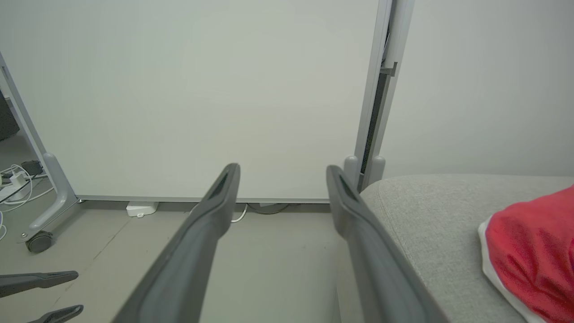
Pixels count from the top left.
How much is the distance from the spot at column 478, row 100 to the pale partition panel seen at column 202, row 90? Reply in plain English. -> The straight-line distance between the spot at column 478, row 100 and the pale partition panel seen at column 202, row 90 is 72.1 cm.
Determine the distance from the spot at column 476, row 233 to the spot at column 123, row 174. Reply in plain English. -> The estimated distance from the spot at column 123, row 174 to the spot at column 476, row 233 is 86.2 cm.
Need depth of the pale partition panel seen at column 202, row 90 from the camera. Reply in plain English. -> Seen from the camera, the pale partition panel seen at column 202, row 90 lies at a depth of 56.3 cm.
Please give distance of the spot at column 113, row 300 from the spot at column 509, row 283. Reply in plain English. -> The direct distance between the spot at column 113, row 300 and the spot at column 509, row 283 works out to 73.0 cm.
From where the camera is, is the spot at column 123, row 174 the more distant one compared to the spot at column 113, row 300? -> Yes.
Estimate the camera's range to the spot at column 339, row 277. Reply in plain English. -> The camera sees the spot at column 339, row 277 at a depth of 41.3 cm.
